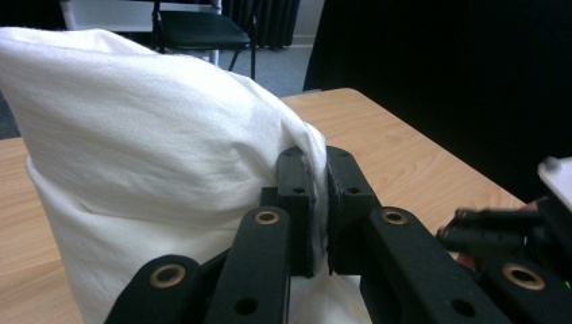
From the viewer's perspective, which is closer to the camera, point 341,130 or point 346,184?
point 346,184

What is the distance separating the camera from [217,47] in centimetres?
127.4

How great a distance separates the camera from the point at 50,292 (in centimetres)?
23.0

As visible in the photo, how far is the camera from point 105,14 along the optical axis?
61.06 inches

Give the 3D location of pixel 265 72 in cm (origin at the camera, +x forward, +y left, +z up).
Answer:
(209.6, 15.1, 64.5)

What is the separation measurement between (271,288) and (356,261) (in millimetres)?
38

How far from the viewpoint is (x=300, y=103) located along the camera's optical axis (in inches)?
22.25

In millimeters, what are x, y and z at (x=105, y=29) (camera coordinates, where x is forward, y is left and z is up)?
(1575, 978, 723)

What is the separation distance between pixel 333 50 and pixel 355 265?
5.005ft

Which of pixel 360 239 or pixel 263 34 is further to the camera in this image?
pixel 263 34

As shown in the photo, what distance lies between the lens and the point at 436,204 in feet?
1.348

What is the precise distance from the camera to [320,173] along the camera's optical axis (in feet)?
0.314

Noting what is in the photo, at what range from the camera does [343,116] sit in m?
0.558

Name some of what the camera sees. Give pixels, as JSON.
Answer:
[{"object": "white cloth", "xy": [154, 162]}]

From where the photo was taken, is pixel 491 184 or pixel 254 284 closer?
pixel 254 284

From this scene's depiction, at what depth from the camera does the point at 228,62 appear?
1.995m

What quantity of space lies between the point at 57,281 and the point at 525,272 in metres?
0.304

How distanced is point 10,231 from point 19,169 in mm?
87
